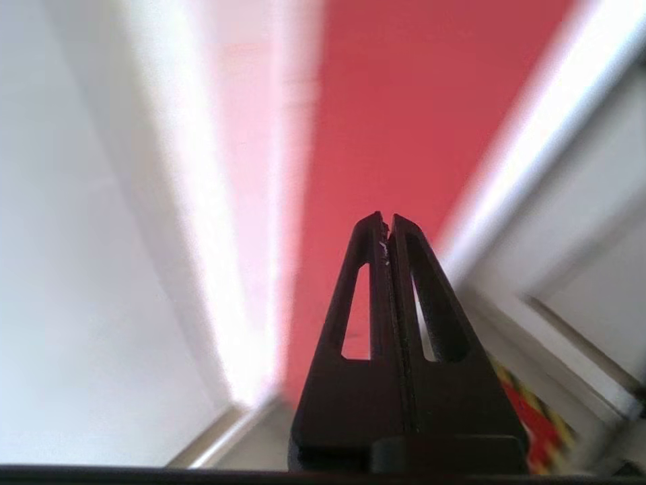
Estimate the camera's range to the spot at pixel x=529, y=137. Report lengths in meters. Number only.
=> 0.233
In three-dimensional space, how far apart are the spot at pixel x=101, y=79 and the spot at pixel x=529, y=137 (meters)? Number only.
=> 0.256
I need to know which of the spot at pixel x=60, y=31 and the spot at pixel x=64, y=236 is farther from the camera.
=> spot at pixel x=64, y=236
